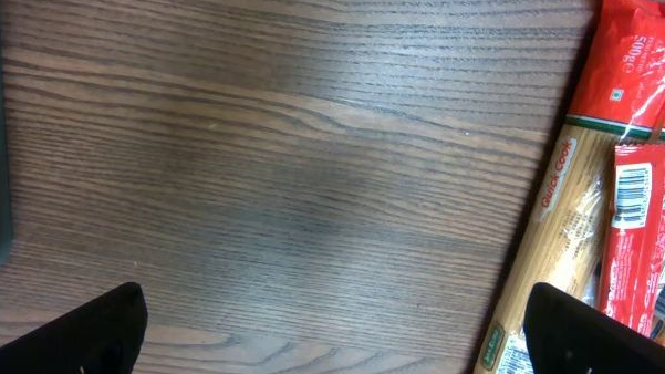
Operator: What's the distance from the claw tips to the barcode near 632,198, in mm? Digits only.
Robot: 170
